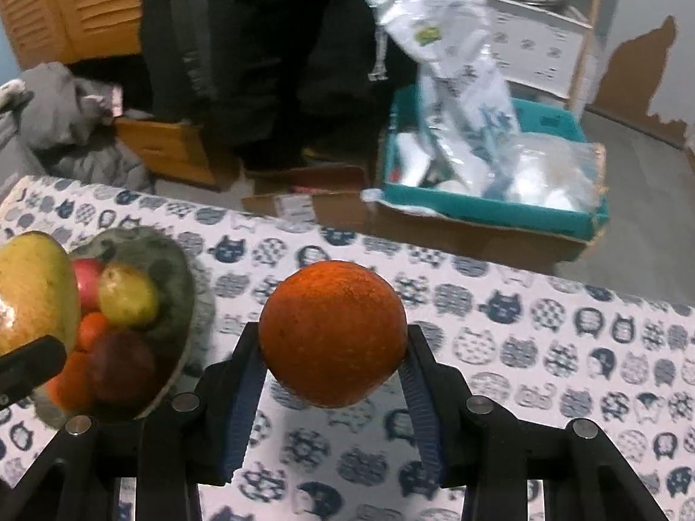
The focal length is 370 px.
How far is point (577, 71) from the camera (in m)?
0.54
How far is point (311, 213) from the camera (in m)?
0.77
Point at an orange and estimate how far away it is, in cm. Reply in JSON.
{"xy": [334, 332], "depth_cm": 9.9}
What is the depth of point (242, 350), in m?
0.10
